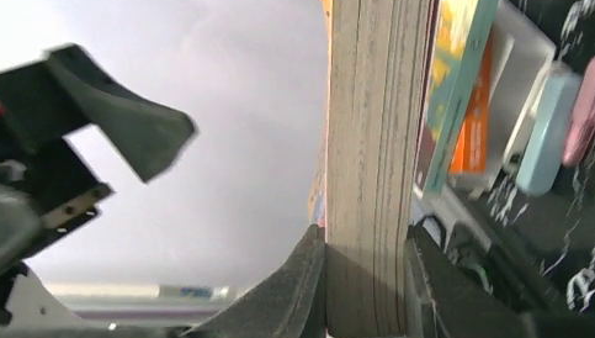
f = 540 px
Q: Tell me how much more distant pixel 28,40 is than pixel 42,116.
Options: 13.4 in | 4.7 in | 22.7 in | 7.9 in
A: 13.4 in
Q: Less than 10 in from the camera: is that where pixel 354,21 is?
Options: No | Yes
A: Yes
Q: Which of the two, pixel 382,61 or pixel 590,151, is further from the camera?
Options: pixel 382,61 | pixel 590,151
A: pixel 590,151
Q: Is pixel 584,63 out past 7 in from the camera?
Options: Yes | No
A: Yes
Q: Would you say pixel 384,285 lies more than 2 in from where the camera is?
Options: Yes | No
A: Yes
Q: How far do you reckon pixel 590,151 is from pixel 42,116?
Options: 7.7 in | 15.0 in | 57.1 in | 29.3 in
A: 15.0 in
